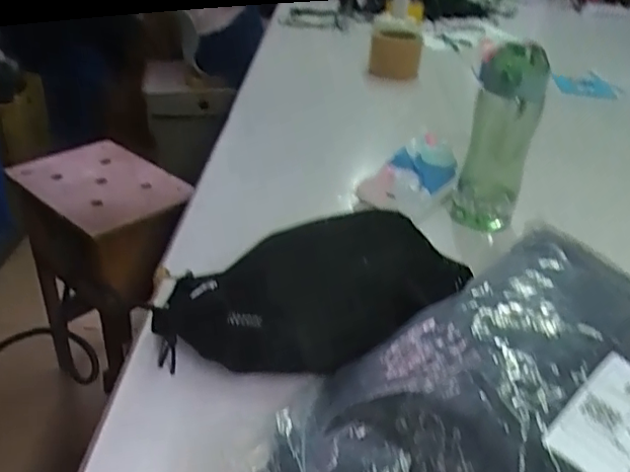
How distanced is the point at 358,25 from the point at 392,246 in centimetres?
131.0

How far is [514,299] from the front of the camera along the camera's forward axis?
42.8cm

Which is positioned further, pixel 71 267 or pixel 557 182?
pixel 71 267

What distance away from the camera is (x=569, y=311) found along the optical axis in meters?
0.406

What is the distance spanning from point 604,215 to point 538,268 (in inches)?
12.80

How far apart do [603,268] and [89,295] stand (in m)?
1.075

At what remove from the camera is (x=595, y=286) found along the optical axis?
434mm

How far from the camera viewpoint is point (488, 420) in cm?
32.1

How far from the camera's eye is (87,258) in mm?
1162

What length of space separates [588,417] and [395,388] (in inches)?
4.39

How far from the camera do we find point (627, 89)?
3.982 ft

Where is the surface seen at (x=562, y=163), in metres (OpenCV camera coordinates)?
(0.314, -0.092, 0.749)

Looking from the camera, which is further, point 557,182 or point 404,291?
point 557,182

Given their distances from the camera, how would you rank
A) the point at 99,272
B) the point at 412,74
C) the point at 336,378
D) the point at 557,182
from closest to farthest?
1. the point at 336,378
2. the point at 557,182
3. the point at 99,272
4. the point at 412,74

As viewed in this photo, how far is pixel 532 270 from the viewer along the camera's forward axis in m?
0.463

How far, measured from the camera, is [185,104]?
2.198m

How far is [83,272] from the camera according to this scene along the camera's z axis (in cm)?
120.7

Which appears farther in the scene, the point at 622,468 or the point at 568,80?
the point at 568,80

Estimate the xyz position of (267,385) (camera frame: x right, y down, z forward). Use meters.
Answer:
(-0.036, 0.113, 0.447)

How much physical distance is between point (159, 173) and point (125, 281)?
0.771ft

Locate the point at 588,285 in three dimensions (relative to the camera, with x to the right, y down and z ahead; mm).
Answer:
(203, 36, 437)

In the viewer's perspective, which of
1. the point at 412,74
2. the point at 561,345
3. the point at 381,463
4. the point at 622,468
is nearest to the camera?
the point at 622,468

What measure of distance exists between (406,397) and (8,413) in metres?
1.188
